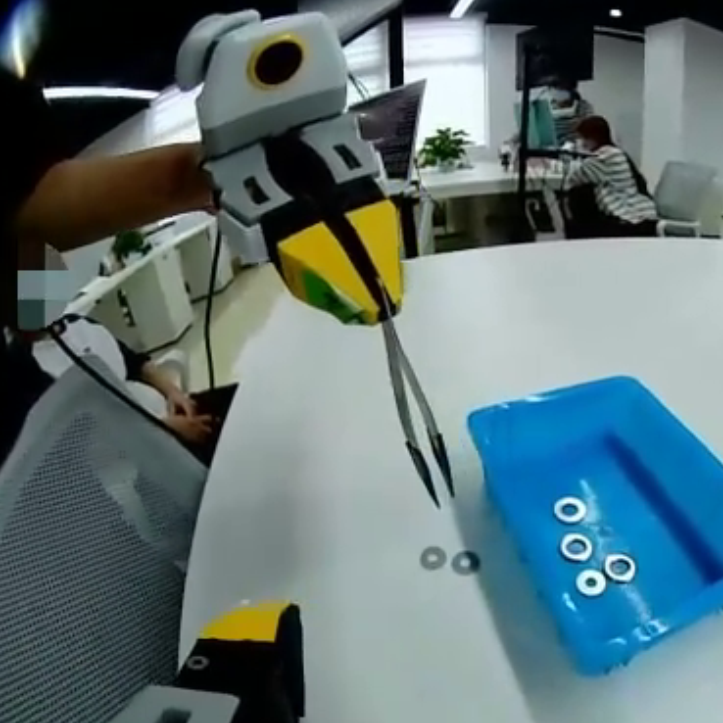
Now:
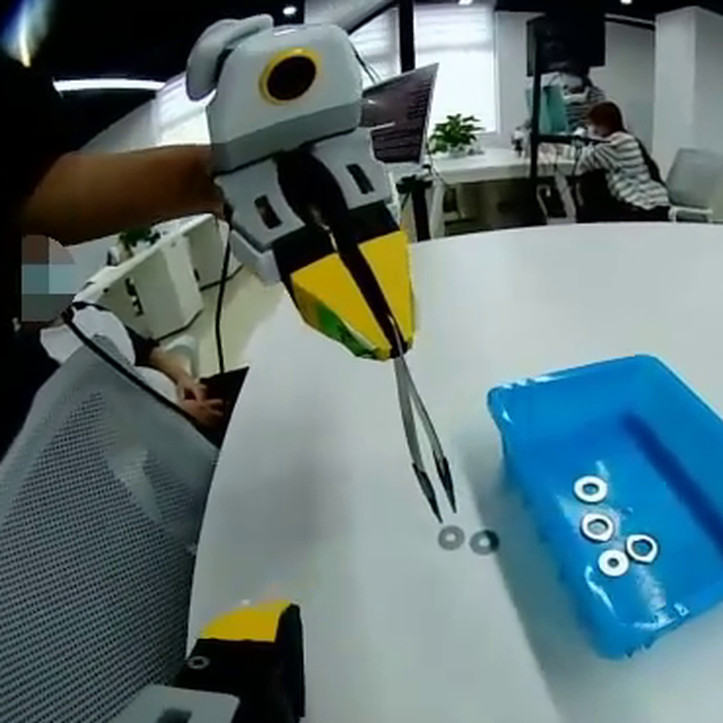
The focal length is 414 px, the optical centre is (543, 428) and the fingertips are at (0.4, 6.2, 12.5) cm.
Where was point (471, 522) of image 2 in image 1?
[452, 543]
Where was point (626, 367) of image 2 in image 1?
[605, 388]
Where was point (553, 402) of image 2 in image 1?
[533, 425]
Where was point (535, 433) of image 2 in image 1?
[515, 456]
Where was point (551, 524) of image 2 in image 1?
[530, 545]
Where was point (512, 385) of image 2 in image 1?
[493, 407]
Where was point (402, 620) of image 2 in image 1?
[386, 639]
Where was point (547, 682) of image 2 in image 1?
[527, 700]
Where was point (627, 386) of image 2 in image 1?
[606, 408]
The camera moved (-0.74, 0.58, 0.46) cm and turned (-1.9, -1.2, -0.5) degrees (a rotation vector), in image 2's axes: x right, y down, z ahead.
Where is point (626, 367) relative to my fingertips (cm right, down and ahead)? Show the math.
Same point in image 1: (605, 388)
Lens distortion: too large to triangulate
Estimated depth ≈ 27.9 cm
Right of the camera = (x - centre x) * depth / focal length = (626 - 543) * 27.9 / 414 = 5.6 cm
Down from the camera = (y - centre y) * depth / focal length = (367 - 428) * 27.9 / 414 = -4.1 cm
From the fingertips = (right, down, depth) - fingertips = (5.6, -4.1, 27.9) - (0.4, 6.2, 12.5) = (5.2, -10.3, 15.4) cm
Would the fingertips close on that exact spot? no
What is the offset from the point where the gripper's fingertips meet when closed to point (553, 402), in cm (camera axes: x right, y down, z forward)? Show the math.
Same point in image 1: (533, 425)
Lens distortion: small
Without the rotation = (533, 425) rotated by (1.9, 1.2, 0.5) degrees = (542, 411)
Disparity in x = 542 - 553 = -11 px
Pixels from centre = 542 - 543 = -1 px
Depth = (focal length * move right - pixels from centre * move ahead) / disparity = (414 * (-0.74) - (-1) * 0.46) / (-11) = (-306.36 - (-0.46)) / (-11) = -305.9 / (-11) = 27.8 cm
Right of the camera = (x - centre x) * depth / focal length = (553 - 543) * 27.8 / 414 = 0.7 cm
Down from the camera = (y - centre y) * depth / focal length = (402 - 428) * 27.8 / 414 = -1.7 cm
From the fingertips = (right, down, depth) - fingertips = (0.7, -1.7, 27.8) - (0.4, 6.2, 12.5) = (0.3, -7.9, 15.3) cm
Would the fingertips close on that exact spot? no
